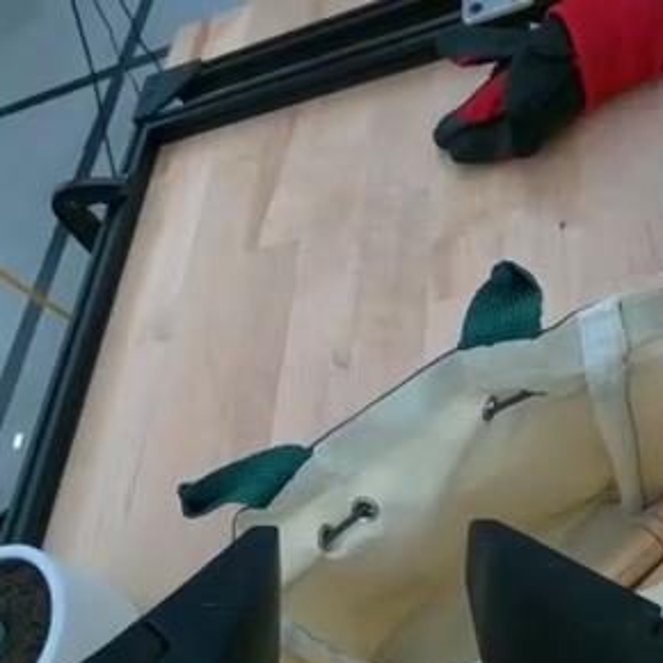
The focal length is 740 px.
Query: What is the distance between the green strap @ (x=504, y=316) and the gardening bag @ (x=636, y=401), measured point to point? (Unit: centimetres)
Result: approximately 6.4 cm
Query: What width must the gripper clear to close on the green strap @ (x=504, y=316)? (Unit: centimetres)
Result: approximately 2.3 cm
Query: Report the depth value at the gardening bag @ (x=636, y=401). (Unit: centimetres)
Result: approximately 26.3 cm
